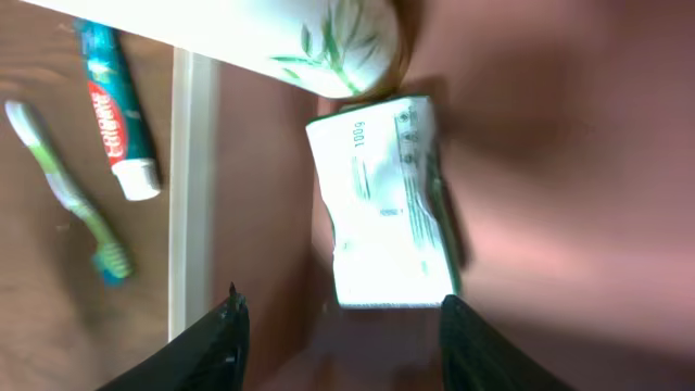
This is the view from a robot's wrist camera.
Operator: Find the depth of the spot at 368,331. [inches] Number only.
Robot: 7.2
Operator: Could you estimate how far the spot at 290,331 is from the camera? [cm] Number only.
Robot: 18.3
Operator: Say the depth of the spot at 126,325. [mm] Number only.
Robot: 263
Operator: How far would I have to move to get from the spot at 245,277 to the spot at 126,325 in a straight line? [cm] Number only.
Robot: 18.4
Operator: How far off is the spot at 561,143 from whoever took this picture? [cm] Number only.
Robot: 14.5
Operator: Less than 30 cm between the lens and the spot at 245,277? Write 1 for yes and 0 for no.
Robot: 1
